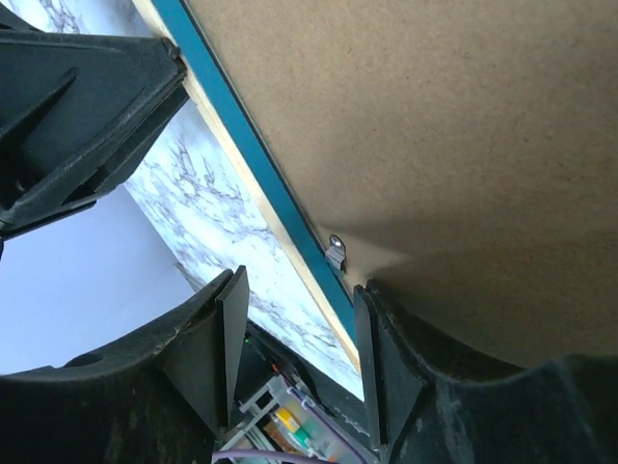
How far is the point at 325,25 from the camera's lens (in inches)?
3.37

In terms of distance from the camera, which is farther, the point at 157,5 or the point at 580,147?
the point at 157,5

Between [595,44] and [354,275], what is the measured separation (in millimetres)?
110

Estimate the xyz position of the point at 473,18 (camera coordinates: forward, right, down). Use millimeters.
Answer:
(61, 25, -33)

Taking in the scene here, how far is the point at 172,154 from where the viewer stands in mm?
287

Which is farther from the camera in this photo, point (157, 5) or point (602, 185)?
point (157, 5)

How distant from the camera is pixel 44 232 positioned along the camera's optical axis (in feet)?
1.962

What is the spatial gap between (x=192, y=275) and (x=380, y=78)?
0.608 meters

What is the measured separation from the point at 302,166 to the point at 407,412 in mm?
81

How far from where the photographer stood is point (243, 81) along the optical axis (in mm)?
125

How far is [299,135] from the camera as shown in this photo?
120mm

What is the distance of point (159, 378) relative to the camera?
7.5 centimetres

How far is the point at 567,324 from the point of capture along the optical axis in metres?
0.086

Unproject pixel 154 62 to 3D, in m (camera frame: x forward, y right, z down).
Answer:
(0.128, -0.049, -0.053)

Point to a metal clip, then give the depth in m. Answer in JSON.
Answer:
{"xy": [336, 251], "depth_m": 0.150}

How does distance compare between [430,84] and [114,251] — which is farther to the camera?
[114,251]

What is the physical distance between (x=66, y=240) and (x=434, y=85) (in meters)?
0.670

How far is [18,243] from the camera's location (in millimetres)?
583
